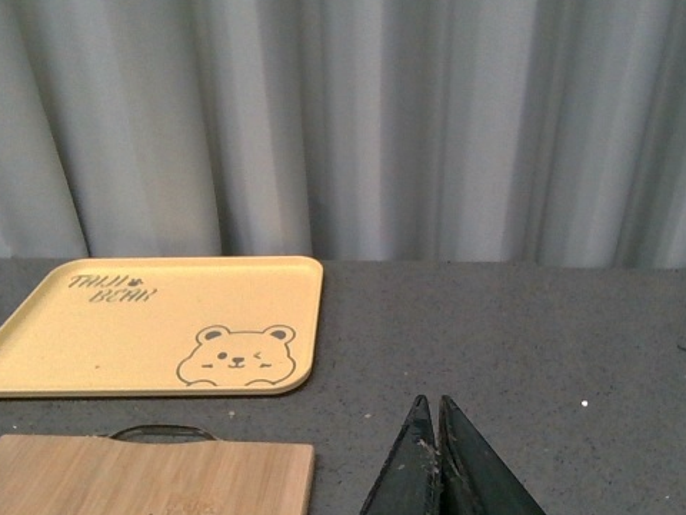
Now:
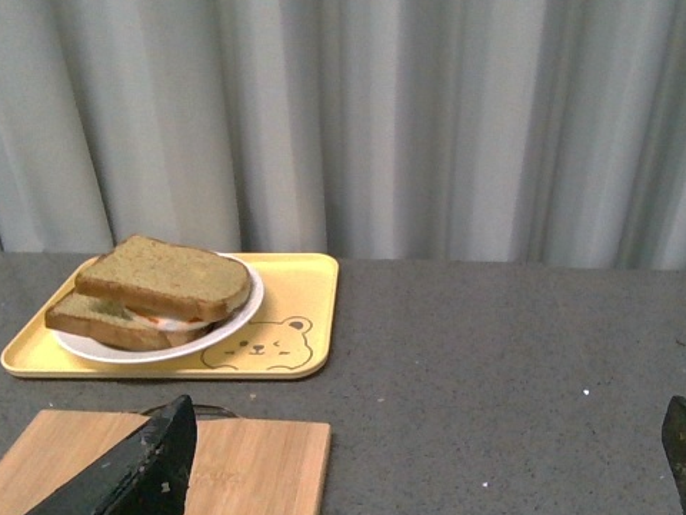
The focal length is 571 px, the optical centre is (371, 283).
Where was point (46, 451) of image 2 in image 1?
[6, 481]
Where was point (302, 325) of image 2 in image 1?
[284, 334]
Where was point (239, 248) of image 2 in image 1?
[219, 249]
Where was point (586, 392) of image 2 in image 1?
[585, 404]
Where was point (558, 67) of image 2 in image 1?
[551, 58]
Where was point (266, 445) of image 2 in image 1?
[244, 471]
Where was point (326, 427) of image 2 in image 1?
[309, 448]
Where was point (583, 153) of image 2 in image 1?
[578, 148]
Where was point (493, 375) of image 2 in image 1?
[487, 386]
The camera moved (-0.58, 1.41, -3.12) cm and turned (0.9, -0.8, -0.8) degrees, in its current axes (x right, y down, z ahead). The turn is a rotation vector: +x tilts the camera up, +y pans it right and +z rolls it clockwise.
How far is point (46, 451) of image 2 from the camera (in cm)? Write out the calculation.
In image 1: (6, 481)
Lens distortion: small
Corrected for the turn = (6, 481) rotated by (-0.9, 0.8, 0.8) degrees = (12, 484)
Parallax in x = 12 − 46 = -34 px
Pixels from centre = 12 − 371 = -359 px
Depth = (focal length × move right − pixels from centre × move ahead) / parallax = (571 × (-0.58) − (-359) × (-3.12)) / (-34) = (-331.18 − 1120.08) / (-34) = -1451.26 / (-34) = 42.7 cm
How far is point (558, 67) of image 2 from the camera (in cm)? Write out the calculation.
In image 1: (551, 58)
Lens distortion: small
Corrected for the turn = (551, 58) rotated by (-0.9, 0.8, 0.8) degrees = (562, 70)
Parallax in x = 562 − 558 = 4 px, too small to triangulate
Depth ≈ 62.9 cm
